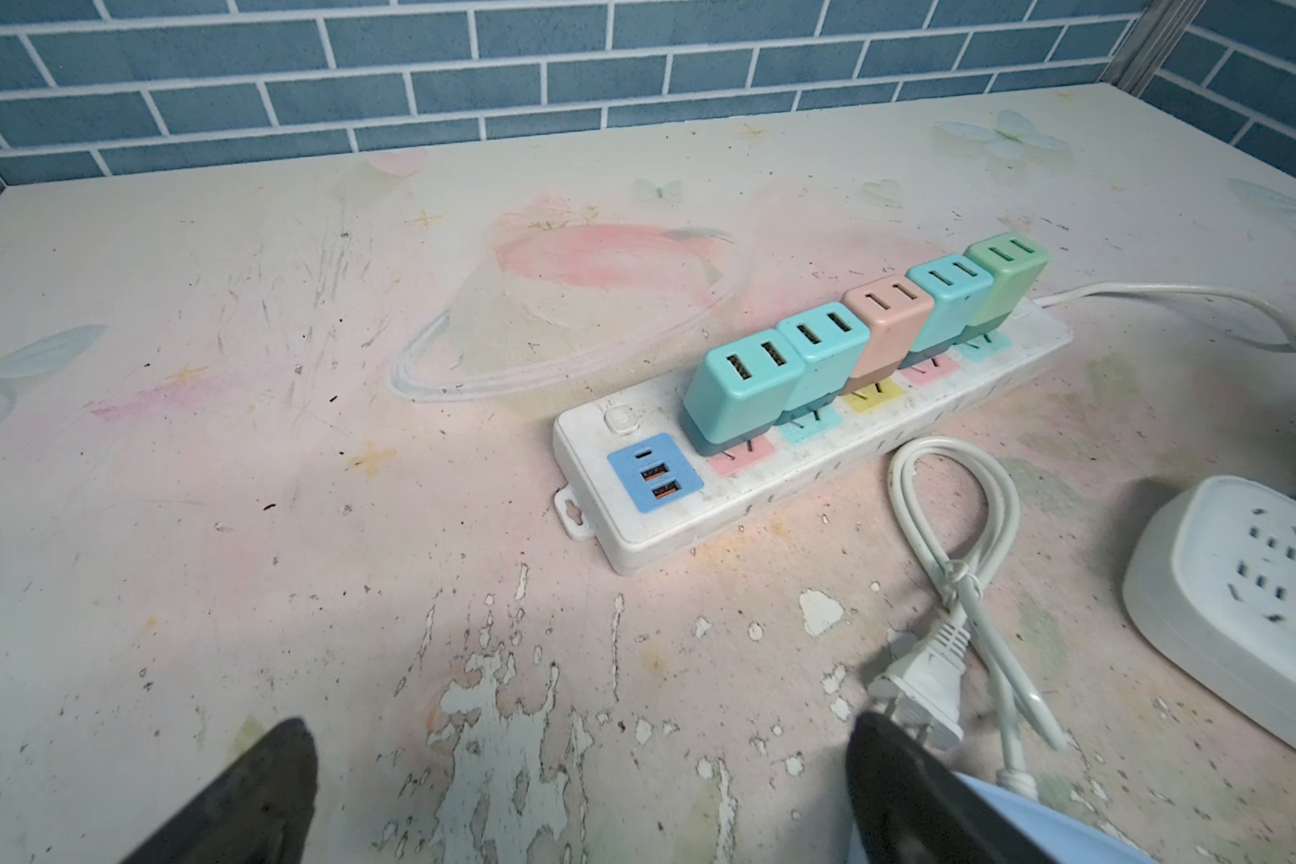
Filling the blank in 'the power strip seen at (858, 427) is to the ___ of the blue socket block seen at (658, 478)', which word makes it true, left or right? right
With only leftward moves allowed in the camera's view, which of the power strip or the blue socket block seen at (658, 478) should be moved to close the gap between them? the power strip
